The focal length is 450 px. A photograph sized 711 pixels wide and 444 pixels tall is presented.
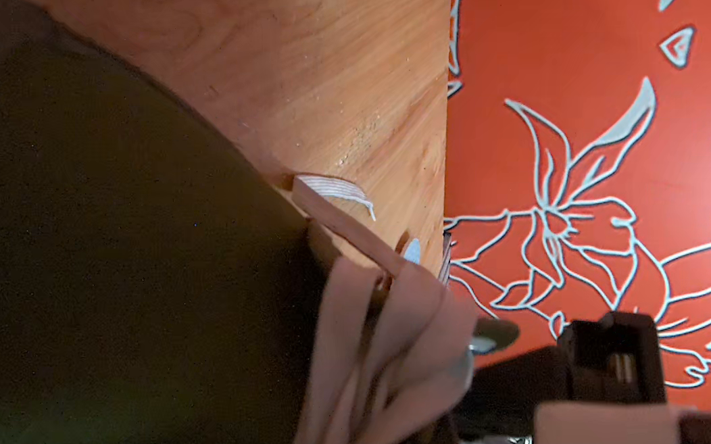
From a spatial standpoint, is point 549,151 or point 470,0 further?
point 549,151

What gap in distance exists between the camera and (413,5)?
34.4 cm

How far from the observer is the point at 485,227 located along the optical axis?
66.1 centimetres

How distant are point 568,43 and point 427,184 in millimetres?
238

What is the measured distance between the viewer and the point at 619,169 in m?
0.542

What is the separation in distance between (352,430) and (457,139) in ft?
1.844

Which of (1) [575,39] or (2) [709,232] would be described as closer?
(1) [575,39]

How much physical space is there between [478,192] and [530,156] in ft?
0.300

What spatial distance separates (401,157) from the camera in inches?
14.77

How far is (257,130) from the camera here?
182 millimetres

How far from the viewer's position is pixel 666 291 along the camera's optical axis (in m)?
0.594

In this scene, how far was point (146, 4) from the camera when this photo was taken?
0.126 m

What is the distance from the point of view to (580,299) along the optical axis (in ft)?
2.148

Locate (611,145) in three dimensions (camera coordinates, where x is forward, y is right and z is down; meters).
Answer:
(0.532, 0.326, -0.090)

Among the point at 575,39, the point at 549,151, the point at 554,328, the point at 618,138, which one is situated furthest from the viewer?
the point at 554,328

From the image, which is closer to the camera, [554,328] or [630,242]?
[630,242]

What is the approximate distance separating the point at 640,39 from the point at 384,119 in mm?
357

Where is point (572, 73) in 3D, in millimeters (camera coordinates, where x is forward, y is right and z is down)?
(511, 266, -170)

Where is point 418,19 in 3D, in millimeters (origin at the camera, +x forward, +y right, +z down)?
(360, 54, -159)

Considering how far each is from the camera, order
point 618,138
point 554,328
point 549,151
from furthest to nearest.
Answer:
point 554,328, point 549,151, point 618,138

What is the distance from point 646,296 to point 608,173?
0.188m

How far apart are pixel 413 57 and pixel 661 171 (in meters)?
0.380

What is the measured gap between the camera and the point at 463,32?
54.1 centimetres
